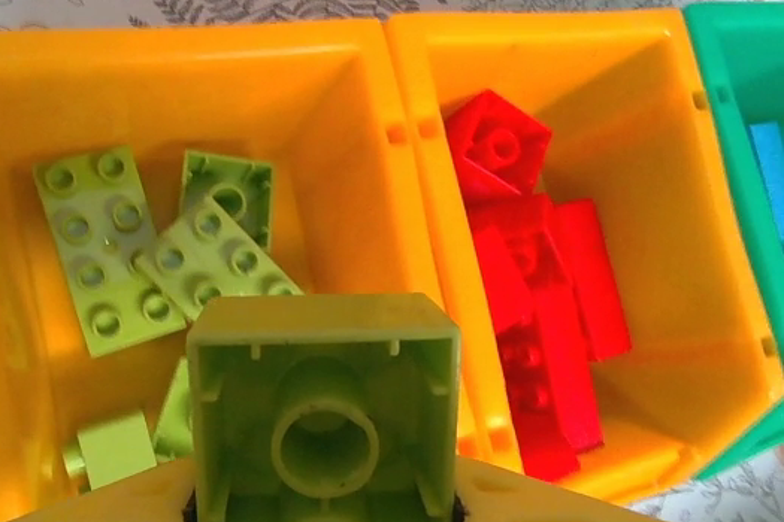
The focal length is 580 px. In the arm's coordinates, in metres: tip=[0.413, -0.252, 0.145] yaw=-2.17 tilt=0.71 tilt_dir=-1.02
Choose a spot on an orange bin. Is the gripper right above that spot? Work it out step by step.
Orange bin: at (142, 43)
Going straight down, the gripper lands at: (322, 483)
Offset right in the image ≈ -0.030 m
Offset up in the image ≈ 0.097 m
Image right, in the arm's axes = (cos(yaw), sin(yaw)) = (cos(-2.17), sin(-2.17)) = (-0.564, -0.826)
Image up, in the arm's axes = (-sin(yaw), cos(yaw)) = (0.826, -0.564)
Move = offset right × image right + offset up × image up = -0.030 × (-0.564, -0.826) + 0.097 × (0.826, -0.564) = (0.097, -0.030) m
Target = tip + move = (0.413, -0.252) + (0.097, -0.030) = (0.510, -0.282) m
Length of the move = √(0.097² + (-0.030)²) = 0.102 m
Lined up (within 0.02 m)? 0.102 ≥ 0.02, so no
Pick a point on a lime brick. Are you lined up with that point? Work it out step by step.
Lime brick: at (262, 404)
Going straight down, the gripper lands at: (322, 483)
Offset right in the image ≈ -0.014 m
Offset up in the image ≈ 0.013 m
Image right, in the arm's axes = (cos(yaw), sin(yaw)) = (cos(-2.17), sin(-2.17)) = (-0.564, -0.826)
Image up, in the arm's axes = (-sin(yaw), cos(yaw)) = (0.826, -0.564)
Move = offset right × image right + offset up × image up = -0.014 × (-0.564, -0.826) + 0.013 × (0.826, -0.564) = (0.019, 0.004) m
Target = tip + move = (0.413, -0.252) + (0.019, 0.004) = (0.432, -0.248) m
Length of the move = √(0.019² + 0.004²) = 0.019 m
Lined up (within 0.02 m)? 0.019 < 0.02, so yes
